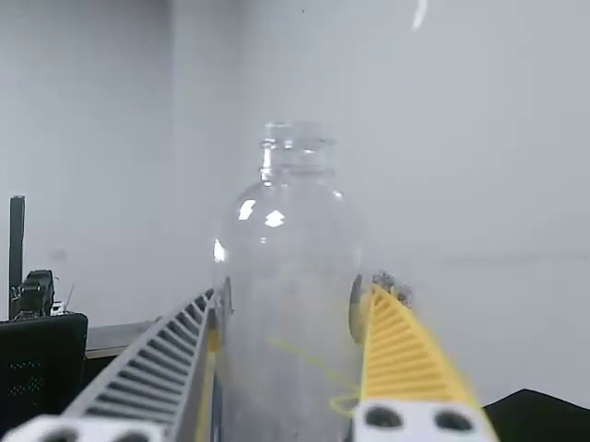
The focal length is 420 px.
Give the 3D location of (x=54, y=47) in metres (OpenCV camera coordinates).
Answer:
(-1.086, -0.794, 1.984)

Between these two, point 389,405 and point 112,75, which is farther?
point 112,75

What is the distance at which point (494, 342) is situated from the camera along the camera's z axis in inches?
40.06

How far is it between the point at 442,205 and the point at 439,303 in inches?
10.45

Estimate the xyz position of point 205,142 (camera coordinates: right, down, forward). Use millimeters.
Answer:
(-397, -365, 2085)

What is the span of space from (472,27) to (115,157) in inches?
66.19

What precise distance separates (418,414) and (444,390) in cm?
1.7

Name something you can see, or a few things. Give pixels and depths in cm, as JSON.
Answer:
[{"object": "bottle", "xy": [290, 231], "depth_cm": 12.6}]

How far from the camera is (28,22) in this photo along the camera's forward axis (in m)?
1.941

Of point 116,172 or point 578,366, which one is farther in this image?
point 116,172

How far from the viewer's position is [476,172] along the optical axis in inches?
41.78

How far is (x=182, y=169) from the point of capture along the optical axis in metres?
2.132

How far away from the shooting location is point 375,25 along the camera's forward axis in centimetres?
131.8

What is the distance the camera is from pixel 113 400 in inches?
3.84

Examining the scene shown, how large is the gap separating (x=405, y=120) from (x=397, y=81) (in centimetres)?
12.3

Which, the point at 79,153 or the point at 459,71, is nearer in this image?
the point at 459,71

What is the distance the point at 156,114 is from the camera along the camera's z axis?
2139 millimetres

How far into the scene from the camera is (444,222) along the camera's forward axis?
113.3 cm
